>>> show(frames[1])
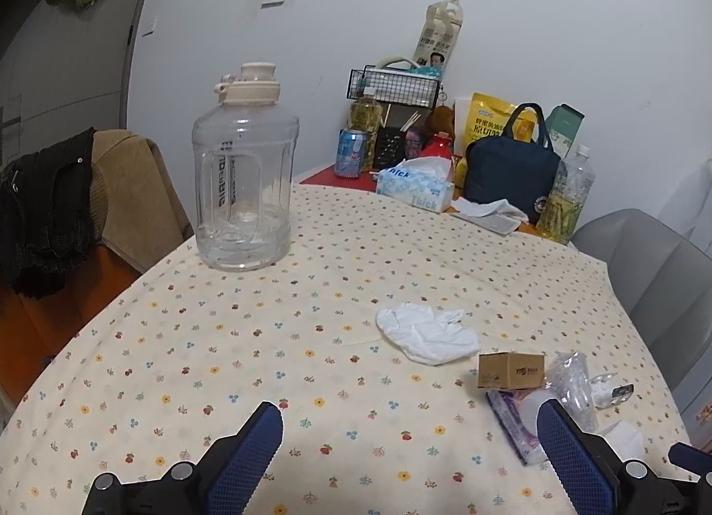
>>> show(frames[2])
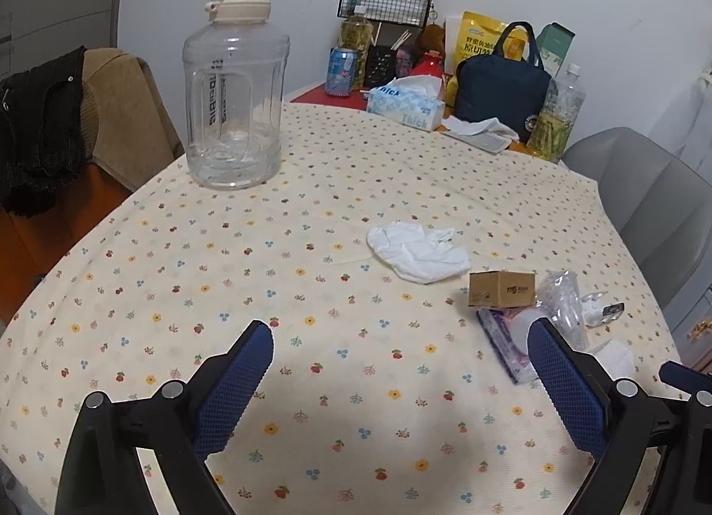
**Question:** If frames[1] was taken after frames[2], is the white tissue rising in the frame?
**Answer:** No.

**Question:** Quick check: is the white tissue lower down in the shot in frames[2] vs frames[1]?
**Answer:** No.

